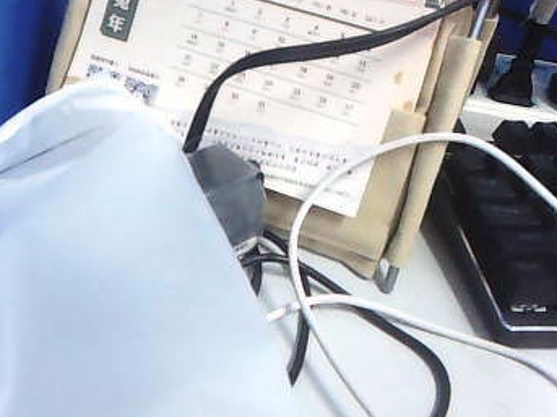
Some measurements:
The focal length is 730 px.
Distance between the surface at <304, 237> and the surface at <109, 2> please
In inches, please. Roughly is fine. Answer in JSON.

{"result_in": 6}

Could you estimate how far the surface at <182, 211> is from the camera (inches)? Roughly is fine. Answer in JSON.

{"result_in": 11}

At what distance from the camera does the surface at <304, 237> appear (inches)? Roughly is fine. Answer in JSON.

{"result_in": 14}

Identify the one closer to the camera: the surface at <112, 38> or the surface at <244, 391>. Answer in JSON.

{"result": "surface at <244, 391>"}

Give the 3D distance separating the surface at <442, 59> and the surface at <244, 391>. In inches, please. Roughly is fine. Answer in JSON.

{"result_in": 7}

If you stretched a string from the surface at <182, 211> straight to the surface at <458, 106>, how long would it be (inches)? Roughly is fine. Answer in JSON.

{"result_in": 5}

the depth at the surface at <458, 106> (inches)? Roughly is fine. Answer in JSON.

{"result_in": 13}

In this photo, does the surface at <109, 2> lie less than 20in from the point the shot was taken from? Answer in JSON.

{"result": true}

